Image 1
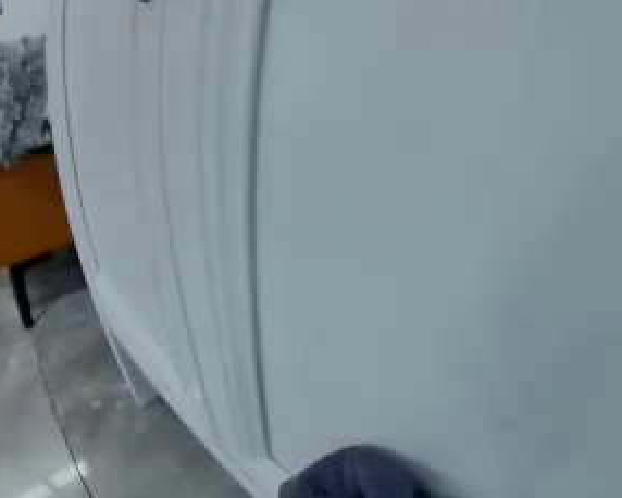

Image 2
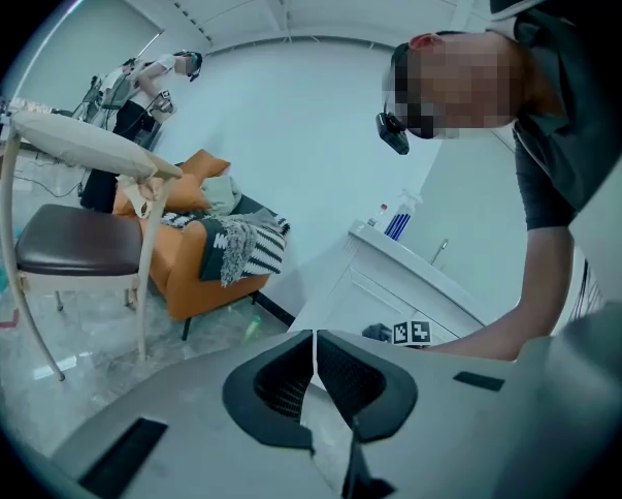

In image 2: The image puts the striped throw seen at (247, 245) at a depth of 585 millimeters.
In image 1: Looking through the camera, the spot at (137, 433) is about 436 millimeters away.
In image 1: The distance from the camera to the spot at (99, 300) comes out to 366 millimeters.
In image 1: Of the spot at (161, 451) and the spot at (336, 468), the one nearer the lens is the spot at (336, 468).
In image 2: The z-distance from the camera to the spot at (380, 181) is 906 millimeters.
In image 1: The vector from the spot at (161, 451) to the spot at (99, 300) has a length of 229 millimeters.
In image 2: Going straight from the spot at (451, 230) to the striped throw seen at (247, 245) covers 1371 millimeters.
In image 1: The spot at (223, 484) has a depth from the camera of 376 millimeters.
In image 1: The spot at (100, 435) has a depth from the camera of 431 millimeters.
